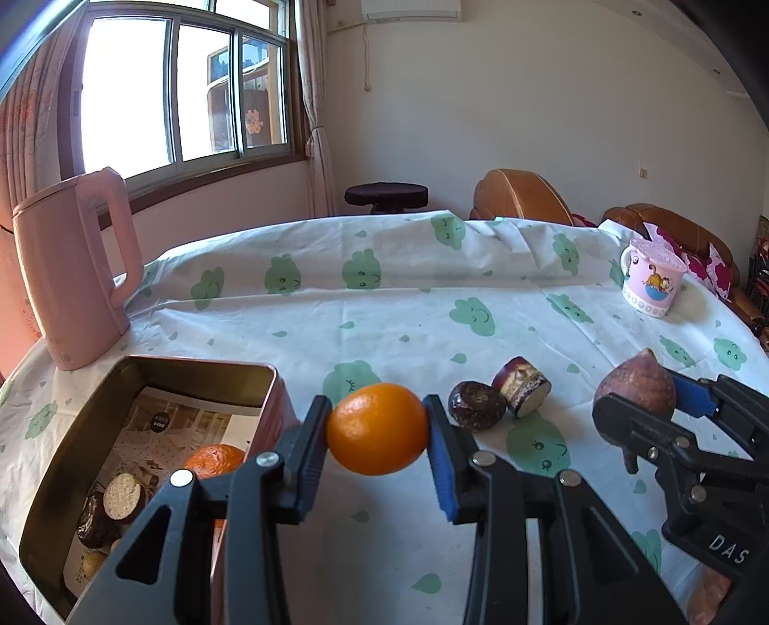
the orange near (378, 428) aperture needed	0.038 m
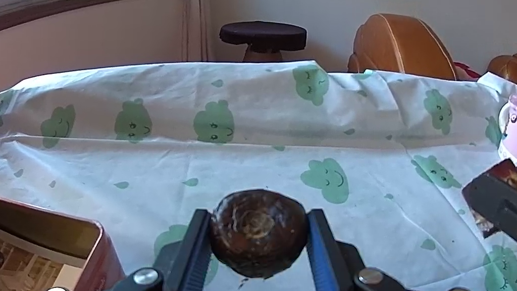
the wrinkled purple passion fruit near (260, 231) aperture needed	0.035 m
